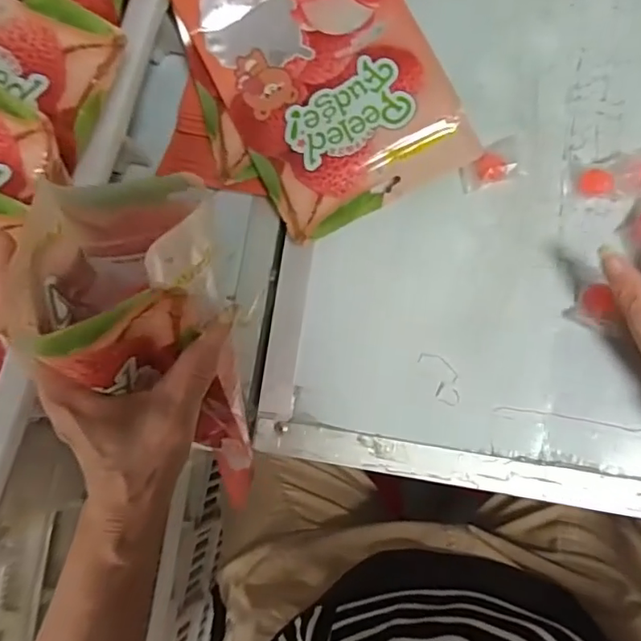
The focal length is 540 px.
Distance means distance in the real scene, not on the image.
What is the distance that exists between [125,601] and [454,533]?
27.8cm

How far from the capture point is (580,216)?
0.380m

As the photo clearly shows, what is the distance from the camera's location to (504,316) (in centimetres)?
38.3

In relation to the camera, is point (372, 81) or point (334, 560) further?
point (334, 560)

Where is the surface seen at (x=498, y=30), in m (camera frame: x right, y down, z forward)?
(0.139, -0.225, 0.403)

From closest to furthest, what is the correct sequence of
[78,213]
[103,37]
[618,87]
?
[78,213] < [103,37] < [618,87]

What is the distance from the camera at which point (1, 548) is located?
412mm

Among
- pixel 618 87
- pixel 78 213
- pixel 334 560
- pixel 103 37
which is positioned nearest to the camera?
pixel 78 213

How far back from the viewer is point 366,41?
0.404 m

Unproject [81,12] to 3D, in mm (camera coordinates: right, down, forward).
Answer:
(-143, -187, 340)

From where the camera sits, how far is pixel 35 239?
246mm

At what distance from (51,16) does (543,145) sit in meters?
0.339

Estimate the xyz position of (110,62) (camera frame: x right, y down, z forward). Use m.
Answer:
(-0.130, -0.162, 0.349)

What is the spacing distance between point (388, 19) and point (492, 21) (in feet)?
0.272

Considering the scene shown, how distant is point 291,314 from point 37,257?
0.197m

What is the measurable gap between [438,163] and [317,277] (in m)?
0.125

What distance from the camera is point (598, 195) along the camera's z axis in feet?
1.238

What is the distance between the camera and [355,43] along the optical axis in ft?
1.332

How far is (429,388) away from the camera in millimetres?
389

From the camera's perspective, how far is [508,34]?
402 millimetres

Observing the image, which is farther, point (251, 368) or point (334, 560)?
point (334, 560)

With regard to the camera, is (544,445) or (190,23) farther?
(190,23)

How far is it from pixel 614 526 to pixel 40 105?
1.805ft
